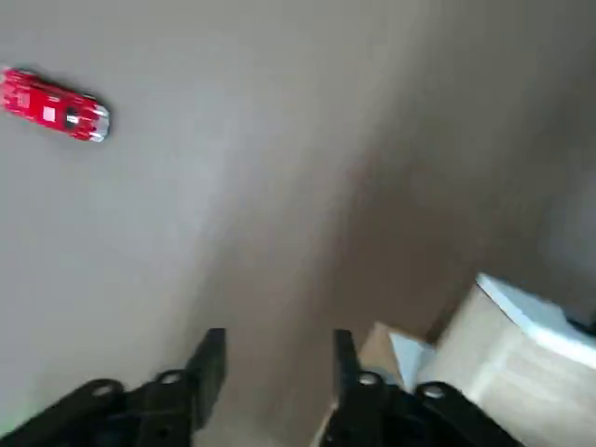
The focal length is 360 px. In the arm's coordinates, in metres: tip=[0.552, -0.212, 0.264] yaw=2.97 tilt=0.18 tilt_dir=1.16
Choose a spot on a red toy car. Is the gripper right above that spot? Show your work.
Red toy car: pixel (69, 112)
Where the gripper would land: (306, 204)
Gap right in the image: about -0.241 m
Gap up in the image: about 0.101 m
Image right, in the arm's axes = (cos(yaw), sin(yaw)) = (cos(2.97), sin(2.97)) = (-0.985, 0.171)
Image up, in the arm's axes = (-sin(yaw), cos(yaw)) = (-0.171, -0.985)
Move = gap right * image right + gap up * image up = -0.241 * (-0.985, 0.171) + 0.101 * (-0.171, -0.985) = (0.220, -0.141) m
Goal = tip + move = (0.552, -0.212) + (0.220, -0.141) = (0.772, -0.353) m
Distance to move = sqrt(0.220^2 + (-0.141)^2) = 0.261 m
Lined up (within 0.02 m)? 0.261 >= 0.02, so no
